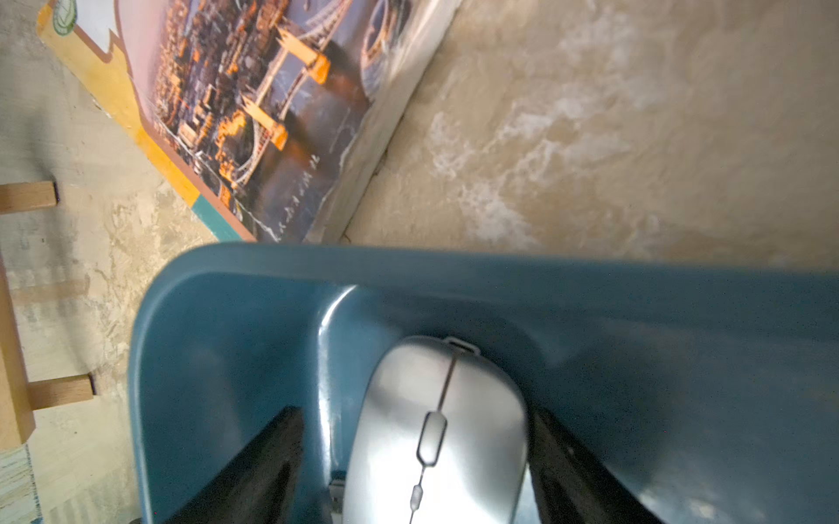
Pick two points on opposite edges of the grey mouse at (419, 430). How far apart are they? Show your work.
Physical span: about 5.7 cm
Edges: (356, 430), (527, 430)
Span in pixels = 527 - 356 = 171 px
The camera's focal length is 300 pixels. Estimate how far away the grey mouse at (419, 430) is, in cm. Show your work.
Depth = focal length * physical span / span in pixels = 300 * 5.7 / 171 = 10.0 cm
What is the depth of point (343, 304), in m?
0.128
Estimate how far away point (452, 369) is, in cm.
9.6
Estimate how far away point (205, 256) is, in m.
0.062
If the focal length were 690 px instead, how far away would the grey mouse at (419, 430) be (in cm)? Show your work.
Depth = focal length * physical span / span in pixels = 690 * 5.7 / 171 = 23.0 cm
